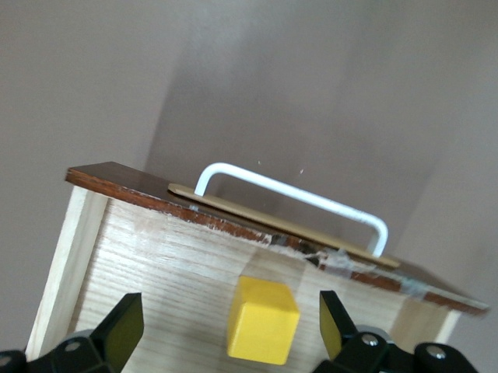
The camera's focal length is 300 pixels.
Which way in the image should the white handle at x=377, y=242 be dragged so it ends up nearer the yellow block at x=263, y=318, right or left? Answer in JSON.
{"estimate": "left"}
If a person has spotted the white handle at x=377, y=242, is looking leftward in the picture the right advice for finding the yellow block at x=263, y=318? Answer in JSON.
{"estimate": "yes"}
